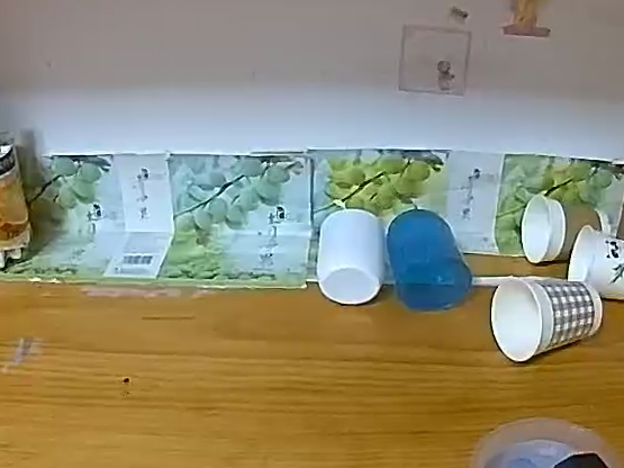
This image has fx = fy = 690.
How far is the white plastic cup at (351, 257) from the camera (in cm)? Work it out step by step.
True size ≈ 6.6 cm
Edge pixels: (317, 257), (386, 257)
Apparent size = 386 − 317 = 69 px
Distance = focal length × true size ÷ apparent size = 690 × 6.6 ÷ 69 = 66.0 cm
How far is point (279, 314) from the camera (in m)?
0.648
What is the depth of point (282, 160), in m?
0.732
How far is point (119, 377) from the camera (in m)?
0.578
